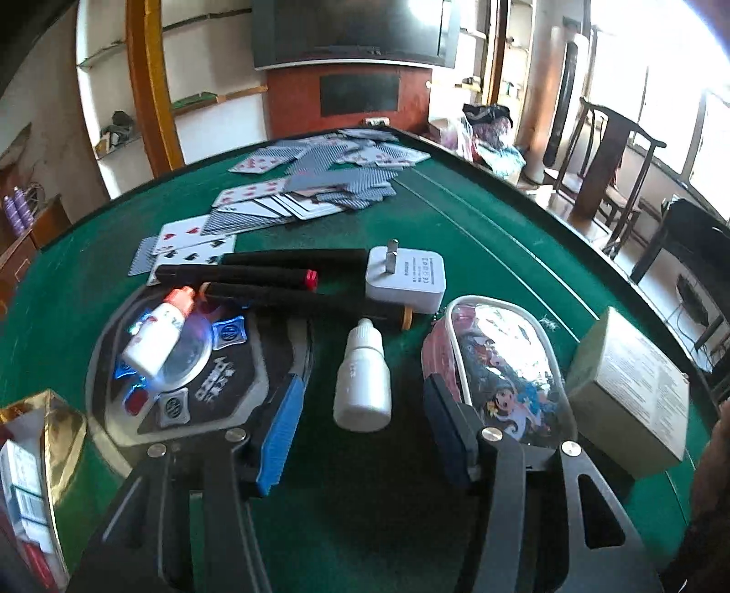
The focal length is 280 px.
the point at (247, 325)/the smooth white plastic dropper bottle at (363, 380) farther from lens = point at (247, 325)
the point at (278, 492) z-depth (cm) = 10.9
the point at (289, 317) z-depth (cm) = 17.9
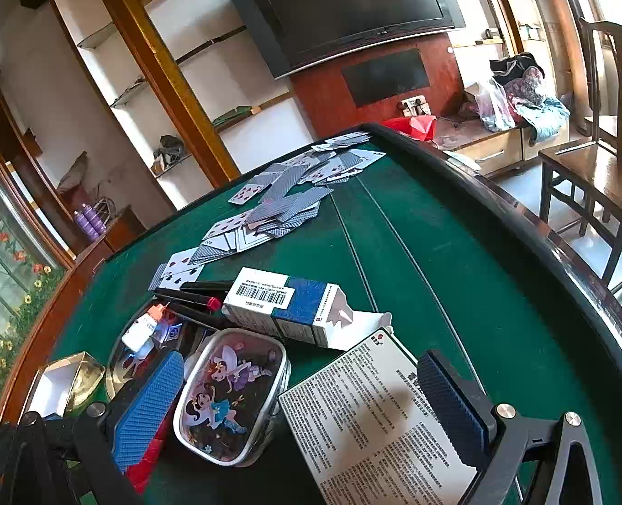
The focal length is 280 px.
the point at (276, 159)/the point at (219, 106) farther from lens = point at (219, 106)
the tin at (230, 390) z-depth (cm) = 16.5
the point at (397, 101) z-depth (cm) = 146.0
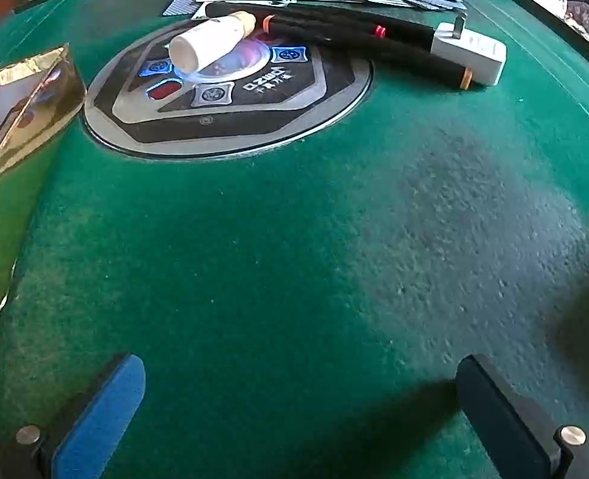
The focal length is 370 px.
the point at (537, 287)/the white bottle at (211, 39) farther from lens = white bottle at (211, 39)
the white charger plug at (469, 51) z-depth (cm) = 19.1
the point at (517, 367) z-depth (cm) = 11.0
